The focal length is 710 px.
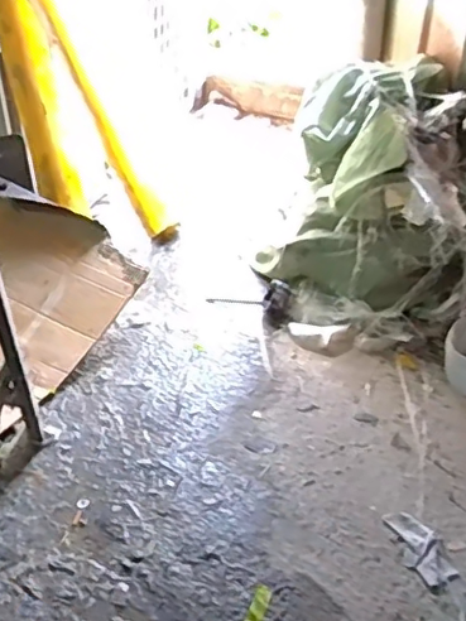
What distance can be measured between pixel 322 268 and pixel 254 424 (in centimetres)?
42.6

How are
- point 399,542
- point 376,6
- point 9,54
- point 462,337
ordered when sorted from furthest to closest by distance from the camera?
1. point 376,6
2. point 9,54
3. point 462,337
4. point 399,542

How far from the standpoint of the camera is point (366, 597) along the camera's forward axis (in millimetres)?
1099

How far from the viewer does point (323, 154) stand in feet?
5.53

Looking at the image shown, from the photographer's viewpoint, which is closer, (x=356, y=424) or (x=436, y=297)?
(x=356, y=424)

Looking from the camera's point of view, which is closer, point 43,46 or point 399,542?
point 399,542

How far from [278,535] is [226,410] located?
0.31 metres

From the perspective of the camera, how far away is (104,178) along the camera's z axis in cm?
216.9

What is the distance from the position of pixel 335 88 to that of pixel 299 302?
56.2cm

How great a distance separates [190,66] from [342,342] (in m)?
1.48

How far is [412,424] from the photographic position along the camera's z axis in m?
1.40

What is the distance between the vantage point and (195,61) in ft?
8.72

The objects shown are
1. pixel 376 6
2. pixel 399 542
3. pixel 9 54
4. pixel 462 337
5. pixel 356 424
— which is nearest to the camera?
pixel 399 542

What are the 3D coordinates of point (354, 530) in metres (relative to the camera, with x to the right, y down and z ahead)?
(0.209, 0.379, 1.200)

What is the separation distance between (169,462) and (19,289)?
23.20 inches

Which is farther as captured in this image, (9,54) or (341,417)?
(9,54)

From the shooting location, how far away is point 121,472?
1.29 m

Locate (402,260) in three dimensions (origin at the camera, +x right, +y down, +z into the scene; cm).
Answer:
(37.0, -10.8, 156.7)

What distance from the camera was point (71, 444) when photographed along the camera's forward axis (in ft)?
4.39

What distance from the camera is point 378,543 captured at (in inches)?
46.48

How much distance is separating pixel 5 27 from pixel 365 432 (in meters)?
1.28

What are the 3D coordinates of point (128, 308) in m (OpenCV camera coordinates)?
(-0.252, -0.004, 1.688)

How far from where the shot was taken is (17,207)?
170.7cm
